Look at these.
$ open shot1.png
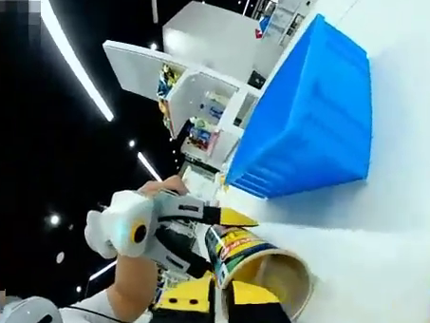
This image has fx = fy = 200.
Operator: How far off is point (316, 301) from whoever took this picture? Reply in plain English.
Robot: It's about 0.3 feet away.
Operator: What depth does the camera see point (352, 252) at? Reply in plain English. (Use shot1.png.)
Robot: Maybe 0.3 feet.
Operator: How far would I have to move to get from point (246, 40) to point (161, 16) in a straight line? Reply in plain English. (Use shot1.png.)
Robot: Approximately 5.2 feet.
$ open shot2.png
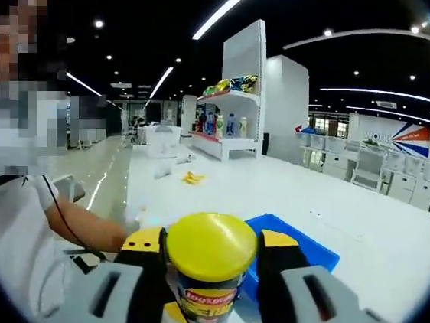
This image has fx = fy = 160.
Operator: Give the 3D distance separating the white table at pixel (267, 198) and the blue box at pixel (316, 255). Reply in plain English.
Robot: roughly 1.3 feet
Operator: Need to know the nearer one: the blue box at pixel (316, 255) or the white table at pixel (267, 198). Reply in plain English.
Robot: That would be the blue box.
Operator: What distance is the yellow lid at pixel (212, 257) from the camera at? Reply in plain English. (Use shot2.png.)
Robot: About 0.3 feet from the camera.
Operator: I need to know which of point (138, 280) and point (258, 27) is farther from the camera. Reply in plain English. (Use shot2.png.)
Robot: That's point (258, 27).
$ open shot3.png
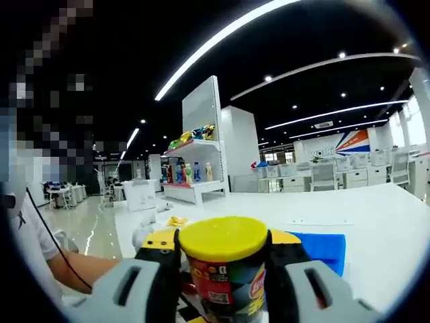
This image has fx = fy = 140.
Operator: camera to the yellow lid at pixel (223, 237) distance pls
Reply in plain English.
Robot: Estimated at 0.3 feet.
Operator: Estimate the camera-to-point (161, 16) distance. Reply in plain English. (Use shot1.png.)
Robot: I'd say 9.2 feet.
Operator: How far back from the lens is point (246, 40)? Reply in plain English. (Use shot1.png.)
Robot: Roughly 8.8 feet.
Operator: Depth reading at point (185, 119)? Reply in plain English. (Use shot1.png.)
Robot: About 5.7 feet from the camera.
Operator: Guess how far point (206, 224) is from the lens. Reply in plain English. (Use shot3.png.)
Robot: It's about 0.3 feet away.
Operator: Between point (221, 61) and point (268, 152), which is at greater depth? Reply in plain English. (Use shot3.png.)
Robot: Point (268, 152) is farther.
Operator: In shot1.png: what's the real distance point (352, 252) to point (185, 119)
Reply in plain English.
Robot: My estimate is 5.6 feet.
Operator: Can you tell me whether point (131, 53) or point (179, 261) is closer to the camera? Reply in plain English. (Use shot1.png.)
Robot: Looks like point (179, 261).
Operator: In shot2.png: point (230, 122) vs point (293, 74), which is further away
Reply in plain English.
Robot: I'd go with point (293, 74).
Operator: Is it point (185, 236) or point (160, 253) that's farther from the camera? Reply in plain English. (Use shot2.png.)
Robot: Point (185, 236) is further.
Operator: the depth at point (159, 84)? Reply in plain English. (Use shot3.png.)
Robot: I'd estimate 7.9 feet.
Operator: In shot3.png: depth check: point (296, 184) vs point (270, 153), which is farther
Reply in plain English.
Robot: Point (270, 153), by depth.
